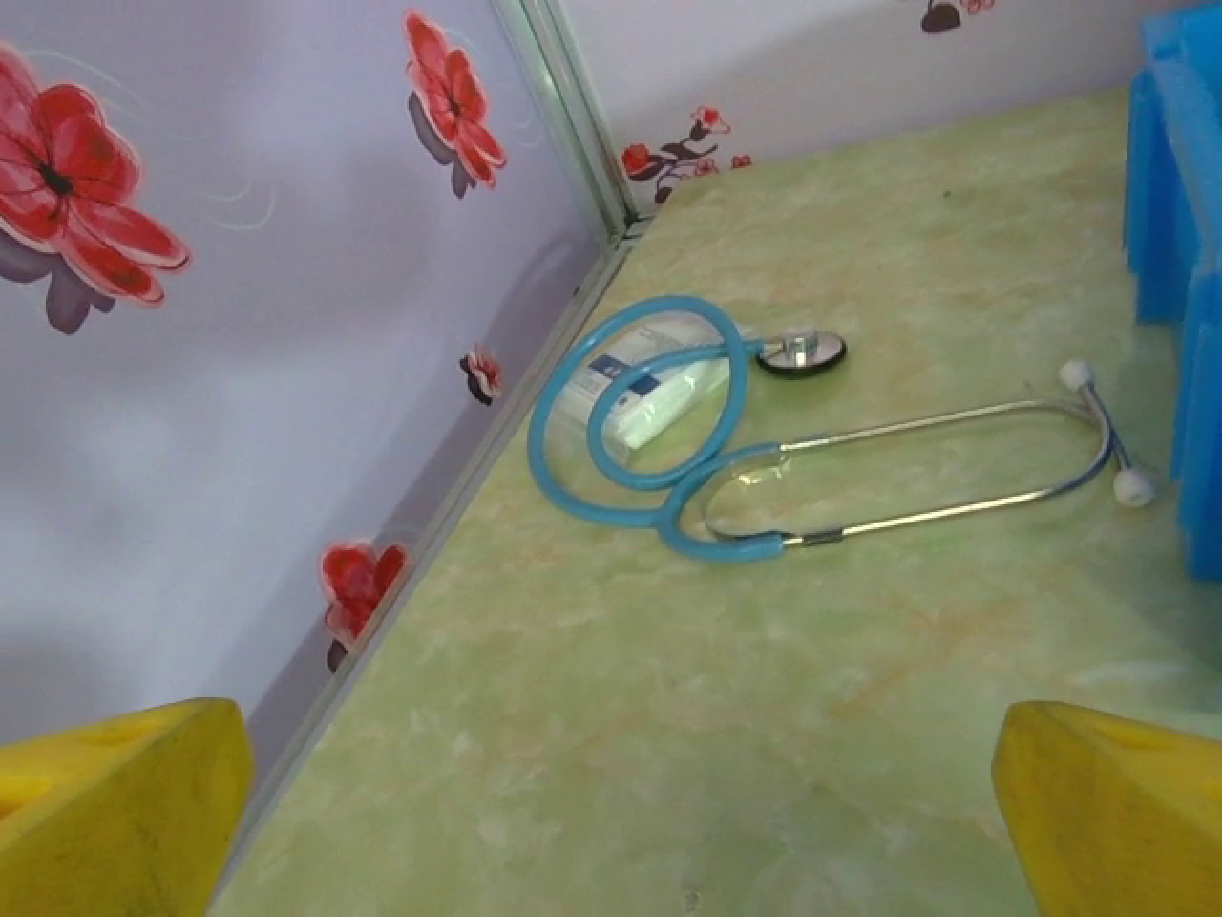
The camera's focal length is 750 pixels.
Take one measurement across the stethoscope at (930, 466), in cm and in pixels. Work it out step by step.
Physical size ≈ 28.0 cm
Endpoints: (536, 401), (1147, 503)
Apparent size = sqrt((1147 - 536)^2 + (503 - 401)^2) = 619 px
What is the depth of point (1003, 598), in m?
0.255
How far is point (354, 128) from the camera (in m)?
0.446
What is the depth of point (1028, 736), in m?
0.086
